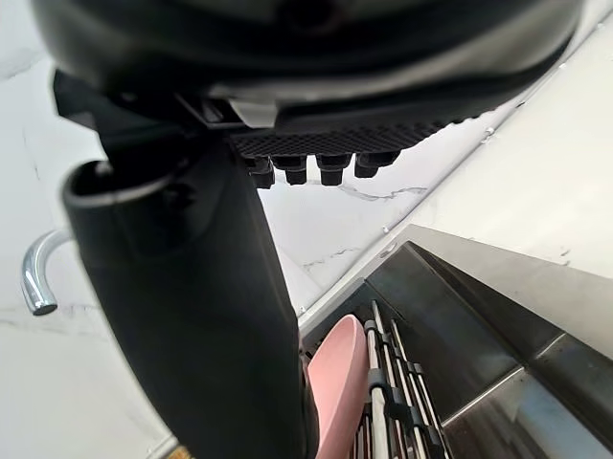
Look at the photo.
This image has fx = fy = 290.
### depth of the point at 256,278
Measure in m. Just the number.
0.065

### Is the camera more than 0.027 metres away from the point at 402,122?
yes

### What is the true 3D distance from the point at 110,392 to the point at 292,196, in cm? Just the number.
49.0

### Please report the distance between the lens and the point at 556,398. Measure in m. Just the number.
0.136

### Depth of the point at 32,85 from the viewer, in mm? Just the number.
413

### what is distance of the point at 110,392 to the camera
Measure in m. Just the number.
0.526

